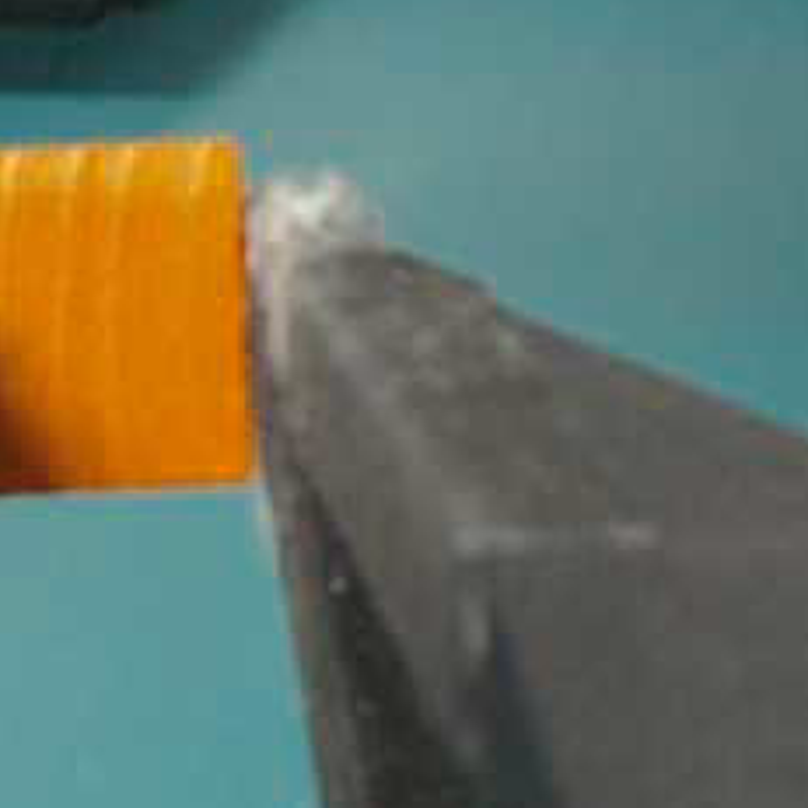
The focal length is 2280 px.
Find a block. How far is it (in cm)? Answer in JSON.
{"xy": [78, 309], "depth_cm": 14.2}
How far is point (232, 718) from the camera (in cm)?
32.0
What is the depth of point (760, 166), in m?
0.381
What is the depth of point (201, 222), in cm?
14.2
